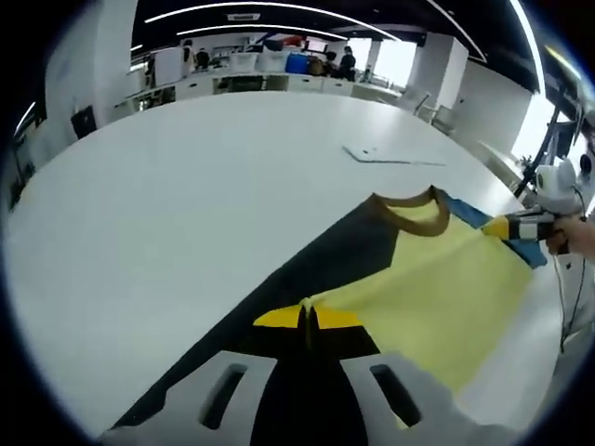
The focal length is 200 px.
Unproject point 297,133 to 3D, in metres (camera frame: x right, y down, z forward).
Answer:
(-0.017, -0.163, 0.335)

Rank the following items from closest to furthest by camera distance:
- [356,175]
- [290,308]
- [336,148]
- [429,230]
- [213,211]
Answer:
[290,308], [213,211], [429,230], [356,175], [336,148]

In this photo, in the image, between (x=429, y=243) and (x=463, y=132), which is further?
(x=463, y=132)

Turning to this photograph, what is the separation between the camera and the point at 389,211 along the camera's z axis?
0.671ft

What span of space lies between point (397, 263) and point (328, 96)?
77.4cm

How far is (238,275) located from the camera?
136mm

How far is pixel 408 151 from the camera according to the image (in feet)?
1.223

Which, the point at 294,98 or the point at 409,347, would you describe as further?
the point at 294,98

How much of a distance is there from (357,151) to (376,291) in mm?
246

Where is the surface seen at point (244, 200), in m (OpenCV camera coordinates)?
(-0.064, -0.022, 0.193)

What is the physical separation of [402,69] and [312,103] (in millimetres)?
6520

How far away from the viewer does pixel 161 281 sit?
0.386 ft

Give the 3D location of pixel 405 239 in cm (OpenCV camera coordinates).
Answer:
(10.0, 1.7, 18.2)

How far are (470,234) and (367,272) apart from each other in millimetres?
193

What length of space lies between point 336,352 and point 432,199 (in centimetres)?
26.2

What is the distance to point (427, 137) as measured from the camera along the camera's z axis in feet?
1.739

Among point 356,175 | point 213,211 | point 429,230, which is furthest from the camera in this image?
point 356,175

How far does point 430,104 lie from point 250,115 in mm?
4197

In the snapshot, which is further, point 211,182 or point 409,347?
point 211,182

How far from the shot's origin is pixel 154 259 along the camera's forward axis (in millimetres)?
128

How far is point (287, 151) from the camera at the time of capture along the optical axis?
0.907ft

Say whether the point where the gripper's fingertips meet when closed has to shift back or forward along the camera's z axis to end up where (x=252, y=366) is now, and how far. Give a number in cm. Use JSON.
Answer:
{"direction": "back", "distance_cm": 6.7}

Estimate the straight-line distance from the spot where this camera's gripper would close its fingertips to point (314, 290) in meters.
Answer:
0.012

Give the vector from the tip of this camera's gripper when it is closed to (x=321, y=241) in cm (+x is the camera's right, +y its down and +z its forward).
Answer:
(1.4, -3.4, 4.1)

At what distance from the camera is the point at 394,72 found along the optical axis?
4.564 meters

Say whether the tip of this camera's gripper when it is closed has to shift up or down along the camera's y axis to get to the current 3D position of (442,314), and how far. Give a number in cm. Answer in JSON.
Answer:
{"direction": "down", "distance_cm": 2.9}

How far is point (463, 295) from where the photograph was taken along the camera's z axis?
5.42 inches
